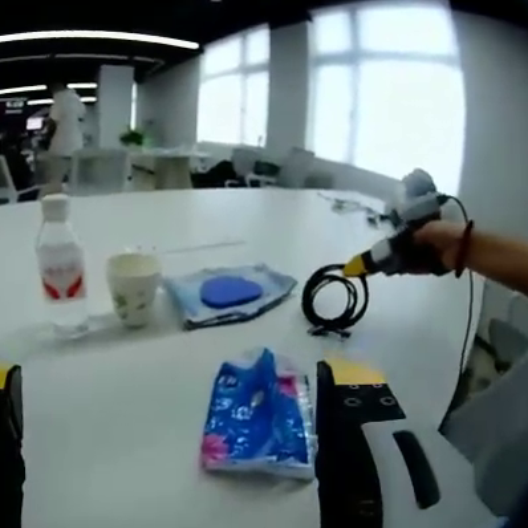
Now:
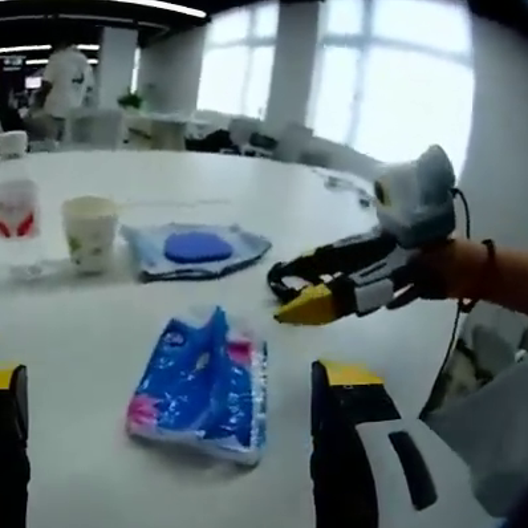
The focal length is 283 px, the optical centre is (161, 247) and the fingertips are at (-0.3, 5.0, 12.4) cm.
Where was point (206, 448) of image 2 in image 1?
[277, 469]
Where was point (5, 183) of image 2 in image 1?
[50, 246]
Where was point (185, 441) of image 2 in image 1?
[257, 466]
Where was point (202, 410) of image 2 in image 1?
[267, 439]
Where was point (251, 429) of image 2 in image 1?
[307, 448]
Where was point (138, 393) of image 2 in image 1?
[207, 433]
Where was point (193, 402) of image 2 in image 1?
[257, 434]
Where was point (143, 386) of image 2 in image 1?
[211, 427]
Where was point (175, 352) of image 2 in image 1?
[231, 392]
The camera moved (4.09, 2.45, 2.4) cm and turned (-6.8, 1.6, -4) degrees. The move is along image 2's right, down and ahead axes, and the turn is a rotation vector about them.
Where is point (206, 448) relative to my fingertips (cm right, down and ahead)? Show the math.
Match in image 1: (277, 469)
Lens distortion: too large to triangulate
Depth ≈ 15.9 cm
Right of the camera ≈ 3.1 cm
Down from the camera ≈ 14.0 cm
From the fingertips = (right, down, depth) - fingertips = (3.1, 14.0, 15.9) - (-0.3, 5.0, 12.4) = (3.4, 9.0, 3.5) cm
Between the fingers? no
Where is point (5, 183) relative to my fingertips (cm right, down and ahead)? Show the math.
Match in image 1: (50, 246)
Lens distortion: too large to triangulate
Depth ≈ 25.6 cm
Right of the camera ≈ -16.2 cm
Down from the camera ≈ -6.7 cm
From the fingertips = (right, down, depth) - fingertips = (-16.2, -6.7, 25.6) - (-0.3, 5.0, 12.4) = (-15.9, -11.7, 13.2) cm
Between the fingers? no
